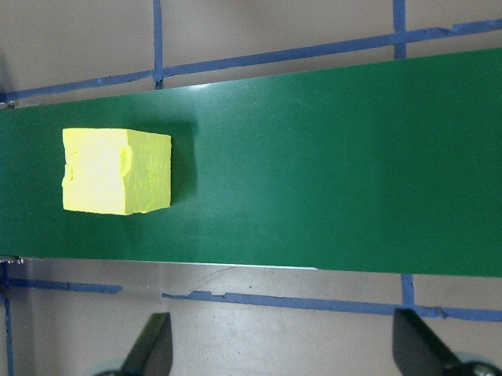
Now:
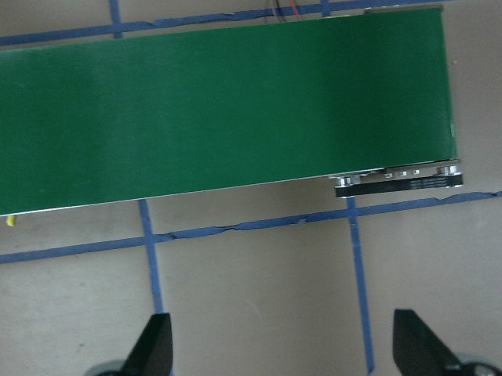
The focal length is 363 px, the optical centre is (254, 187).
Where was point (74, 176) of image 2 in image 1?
[352, 233]
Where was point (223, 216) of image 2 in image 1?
out of view
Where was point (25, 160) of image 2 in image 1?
[295, 206]
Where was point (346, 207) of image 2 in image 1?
out of view
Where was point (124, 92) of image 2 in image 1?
[434, 128]
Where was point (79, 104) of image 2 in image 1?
[370, 141]
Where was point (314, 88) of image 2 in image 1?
out of view
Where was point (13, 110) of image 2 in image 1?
[288, 144]
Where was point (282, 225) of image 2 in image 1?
out of view
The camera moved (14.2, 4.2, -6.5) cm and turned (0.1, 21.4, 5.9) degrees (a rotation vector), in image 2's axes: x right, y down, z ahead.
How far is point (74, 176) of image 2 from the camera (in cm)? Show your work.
Same point in image 1: (352, 233)
Lens distortion: small
Corrected for the turn = (352, 233) rotated by (-0.1, -21.4, -5.9) degrees = (218, 229)
Shift in x = 218 - 74 = 144 px
Pixels from centre = 218 - 254 = -36 px
Depth = (focal length * move right - pixels from centre * move ahead) / shift = (363 * 14.2 - (-36) * (-6.5)) / 144 = (5154.6 - 234) / 144 = 4920.6 / 144 = 34.2 cm
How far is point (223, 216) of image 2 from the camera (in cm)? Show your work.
Same point in image 1: out of view, so can't triangulate
Depth by eye: about 42.1 cm
